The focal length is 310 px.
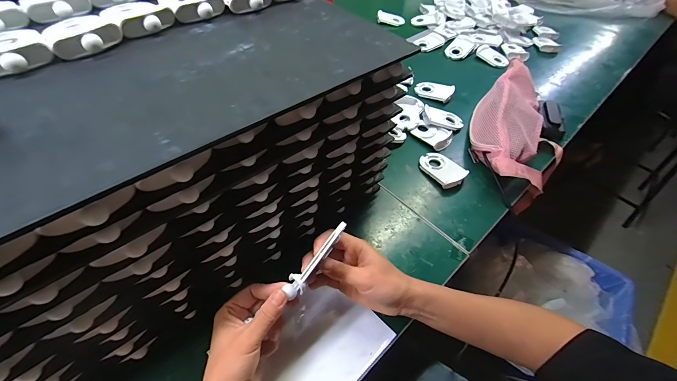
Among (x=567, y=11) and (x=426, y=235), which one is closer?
(x=426, y=235)

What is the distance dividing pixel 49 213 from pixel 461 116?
65.6 cm

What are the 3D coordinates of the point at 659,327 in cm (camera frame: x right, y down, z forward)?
(137.3, 58.8, 132.8)

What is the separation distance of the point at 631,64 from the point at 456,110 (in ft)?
1.83

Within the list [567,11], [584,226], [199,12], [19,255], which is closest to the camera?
[19,255]

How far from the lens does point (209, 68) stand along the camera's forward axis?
11.31 inches

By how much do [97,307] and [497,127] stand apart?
23.20 inches

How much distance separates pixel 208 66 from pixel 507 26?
35.94 inches

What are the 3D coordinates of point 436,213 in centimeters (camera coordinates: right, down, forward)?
(15.7, 3.7, 49.6)

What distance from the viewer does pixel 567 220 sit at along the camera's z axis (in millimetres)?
1428

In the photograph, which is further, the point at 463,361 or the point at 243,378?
the point at 463,361

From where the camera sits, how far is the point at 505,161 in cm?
49.9

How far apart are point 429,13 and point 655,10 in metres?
0.64

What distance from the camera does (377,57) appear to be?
12.58 inches

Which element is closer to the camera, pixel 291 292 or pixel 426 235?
pixel 291 292

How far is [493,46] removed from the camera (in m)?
0.85

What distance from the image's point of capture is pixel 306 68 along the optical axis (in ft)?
0.98

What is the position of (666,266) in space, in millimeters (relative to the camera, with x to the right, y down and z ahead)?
(1323, 305, 1251)

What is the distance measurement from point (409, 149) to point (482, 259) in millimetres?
650

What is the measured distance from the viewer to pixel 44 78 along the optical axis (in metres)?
0.27

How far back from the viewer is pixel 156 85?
266 mm

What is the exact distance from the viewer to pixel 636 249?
129.2cm

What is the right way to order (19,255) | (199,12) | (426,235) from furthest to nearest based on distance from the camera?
1. (426,235)
2. (199,12)
3. (19,255)
